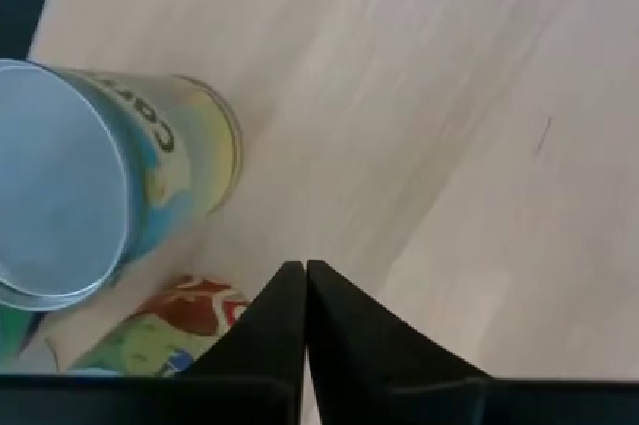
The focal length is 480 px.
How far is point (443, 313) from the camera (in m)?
0.344
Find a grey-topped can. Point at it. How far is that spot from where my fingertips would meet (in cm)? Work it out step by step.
Where the fingertips would meet: pixel (300, 279), depth ~ 11.0 cm
Grey-topped can: pixel (75, 159), depth ~ 12.2 cm
Ahead = object depth - fingertip depth = 12.2 - 11.0 = 1.2 cm
Right of the fingertips ~ -5.7 cm
Down from the fingertips ~ -2.8 cm
Distance = sqrt(ahead**2 + right**2 + down**2) = sqrt(1.2**2 + (-5.7)**2 + (-2.8)**2) = 6.5 cm
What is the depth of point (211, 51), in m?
0.200
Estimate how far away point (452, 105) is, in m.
0.182
